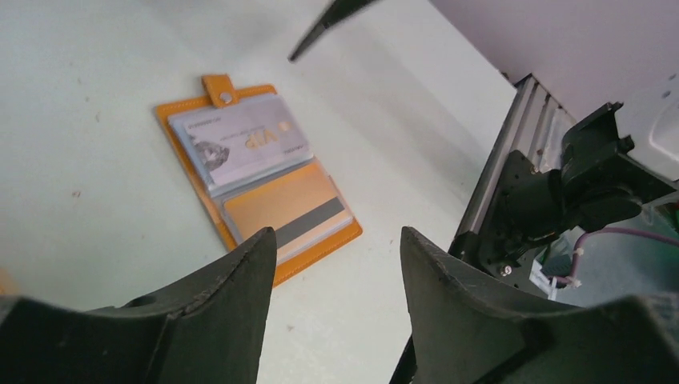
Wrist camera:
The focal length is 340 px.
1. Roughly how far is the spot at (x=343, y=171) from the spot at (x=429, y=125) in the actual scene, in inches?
about 5.7 in
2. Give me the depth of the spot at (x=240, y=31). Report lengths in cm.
about 32.4 cm
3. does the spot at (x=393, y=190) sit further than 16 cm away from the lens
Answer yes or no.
yes
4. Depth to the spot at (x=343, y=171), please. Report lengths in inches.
about 12.5 in
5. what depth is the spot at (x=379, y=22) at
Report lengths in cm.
about 43.6 cm
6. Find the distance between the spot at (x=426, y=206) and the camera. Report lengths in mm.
about 349 mm
